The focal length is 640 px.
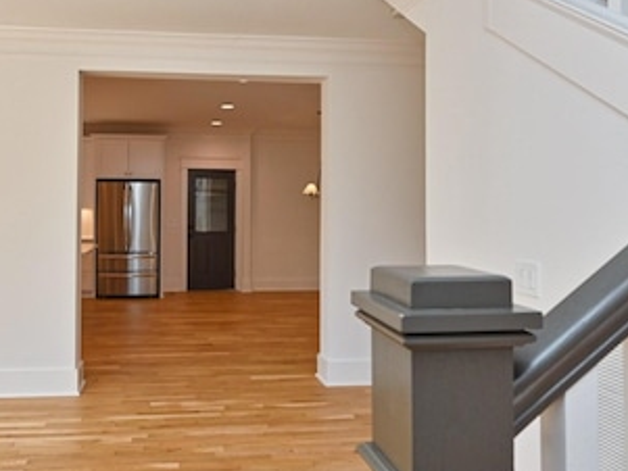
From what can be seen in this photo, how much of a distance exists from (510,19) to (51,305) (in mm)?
3182

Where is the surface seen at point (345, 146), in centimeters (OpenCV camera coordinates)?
(20, -63, 456)

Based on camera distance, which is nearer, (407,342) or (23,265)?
(407,342)

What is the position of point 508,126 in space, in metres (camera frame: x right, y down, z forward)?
(0.67, -0.40, 2.37)

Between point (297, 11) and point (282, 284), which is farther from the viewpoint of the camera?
point (282, 284)

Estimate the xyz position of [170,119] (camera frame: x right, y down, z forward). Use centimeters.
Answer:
(-196, -157, 831)

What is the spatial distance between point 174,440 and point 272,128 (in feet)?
21.4

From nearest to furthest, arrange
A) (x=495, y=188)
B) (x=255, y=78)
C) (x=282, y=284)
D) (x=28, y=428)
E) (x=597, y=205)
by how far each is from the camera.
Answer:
1. (x=597, y=205)
2. (x=495, y=188)
3. (x=28, y=428)
4. (x=255, y=78)
5. (x=282, y=284)

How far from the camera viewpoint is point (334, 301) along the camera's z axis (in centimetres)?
457

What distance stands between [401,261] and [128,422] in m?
2.23

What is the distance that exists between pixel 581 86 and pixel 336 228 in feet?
8.72

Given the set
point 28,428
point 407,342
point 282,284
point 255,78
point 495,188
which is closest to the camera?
point 407,342

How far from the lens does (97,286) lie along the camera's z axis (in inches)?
328

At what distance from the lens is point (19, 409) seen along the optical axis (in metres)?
3.69

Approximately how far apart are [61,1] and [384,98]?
2.31m

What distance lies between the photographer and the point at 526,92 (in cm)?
226

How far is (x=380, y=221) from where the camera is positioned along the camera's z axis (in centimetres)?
467

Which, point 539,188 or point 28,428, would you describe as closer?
point 539,188

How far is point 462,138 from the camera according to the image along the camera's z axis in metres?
2.67

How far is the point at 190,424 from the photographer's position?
362cm

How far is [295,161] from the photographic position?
9707mm

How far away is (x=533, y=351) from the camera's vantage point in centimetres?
72

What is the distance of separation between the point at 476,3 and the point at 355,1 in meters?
1.18
